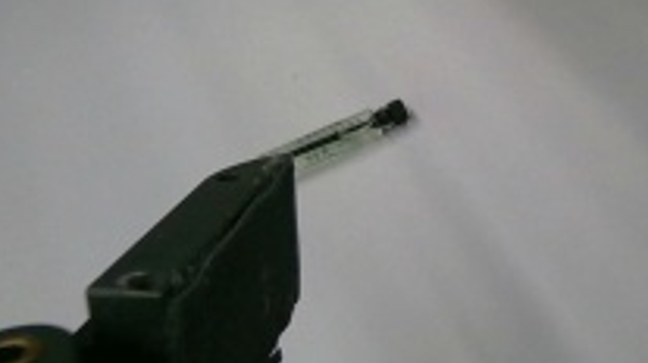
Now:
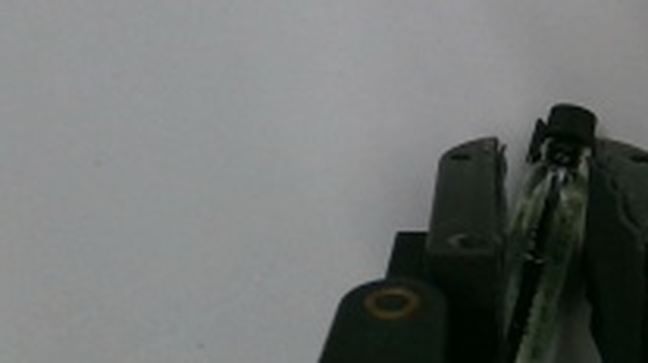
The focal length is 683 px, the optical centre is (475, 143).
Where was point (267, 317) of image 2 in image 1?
[116, 154]
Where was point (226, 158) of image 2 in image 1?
[104, 100]
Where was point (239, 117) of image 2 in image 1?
[111, 85]
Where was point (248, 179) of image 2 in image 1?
[113, 107]
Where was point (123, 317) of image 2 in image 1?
[49, 166]
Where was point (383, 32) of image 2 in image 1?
[181, 44]
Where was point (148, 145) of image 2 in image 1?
[67, 102]
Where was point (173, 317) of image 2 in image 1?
[72, 162]
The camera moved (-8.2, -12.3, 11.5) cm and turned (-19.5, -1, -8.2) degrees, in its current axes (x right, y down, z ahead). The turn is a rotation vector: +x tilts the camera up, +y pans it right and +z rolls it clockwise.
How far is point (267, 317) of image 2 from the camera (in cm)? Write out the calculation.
Same point in image 1: (116, 154)
Lens distortion: small
Without the rotation = (116, 154) rotated by (19.5, 1, 8.2) degrees = (127, -140)
Shift in y = -140 - 317 = -457 px
Pixels from centre = -140 - 143 = -283 px
Depth = (focal length × move down - pixels from centre × move ahead) / shift = (683 × (-12.3) - (-283) × 11.5) / (-457) = (-8400.9 - (-3254.5)) / (-457) = -5146.4 / (-457) = 11.3 cm
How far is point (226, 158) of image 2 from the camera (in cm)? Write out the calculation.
Same point in image 1: (104, 100)
Lens distortion: small
Without the rotation = (104, 100) rotated by (19.5, 1, 8.2) degrees = (112, -205)
Shift in y = -205 - 158 = -363 px
Pixels from centre = -205 - 143 = -348 px
Depth = (focal length × move down - pixels from centre × move ahead) / shift = (683 × (-12.3) - (-348) × 11.5) / (-363) = (-8400.9 - (-4002)) / (-363) = -4398.9 / (-363) = 12.1 cm
